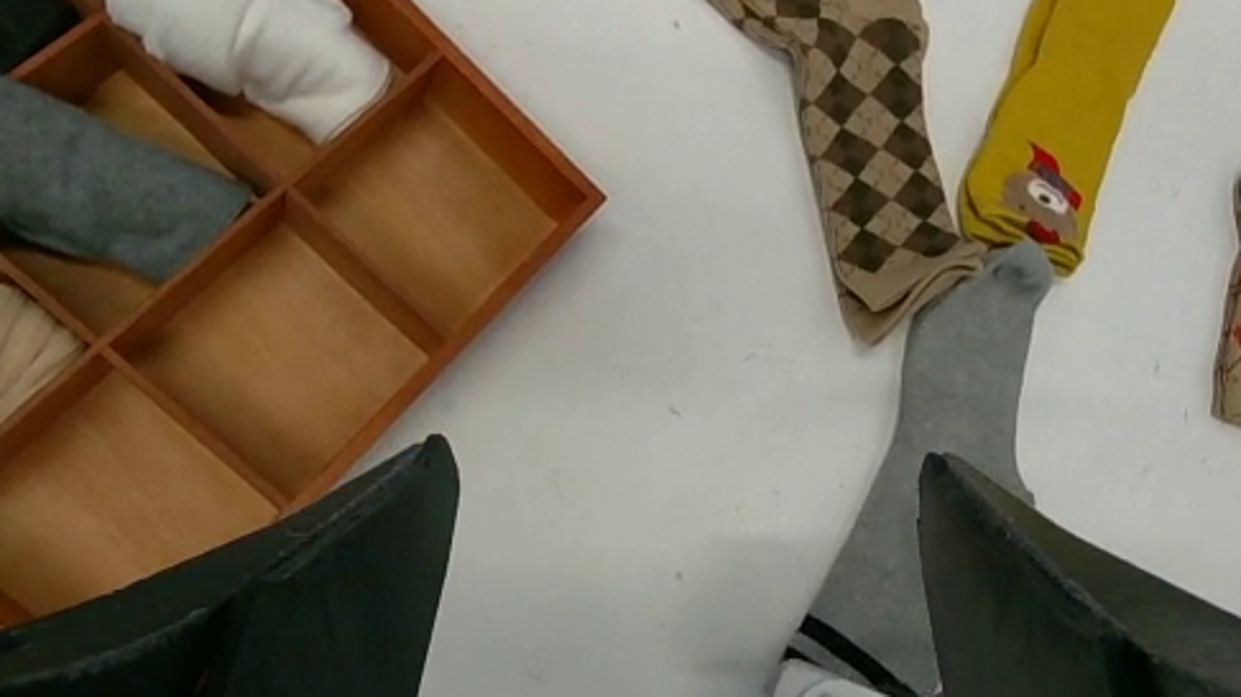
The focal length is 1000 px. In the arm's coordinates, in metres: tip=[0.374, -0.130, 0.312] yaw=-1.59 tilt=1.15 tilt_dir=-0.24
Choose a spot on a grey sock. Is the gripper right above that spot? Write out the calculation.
Grey sock: at (82, 190)
Where the gripper would land: (396, 533)
Gap right in the picture ≈ -0.119 m
Gap up in the picture ≈ 0.109 m
Picture right, in the arm's axes = (cos(yaw), sin(yaw)) = (cos(-1.59), sin(-1.59)) = (-0.019, -1.000)
Picture up, in the arm's axes = (-sin(yaw), cos(yaw)) = (1.000, -0.019)
Move = gap right × picture right + gap up × picture up = -0.119 × (-0.019, -1.000) + 0.109 × (1.000, -0.019) = (0.111, 0.117) m
Goal = tip + move = (0.374, -0.130) + (0.111, 0.117) = (0.485, -0.013) m
Length of the move = √(0.111² + 0.117²) = 0.161 m
Lined up (within 0.02 m)? 0.161 ≥ 0.02, so no
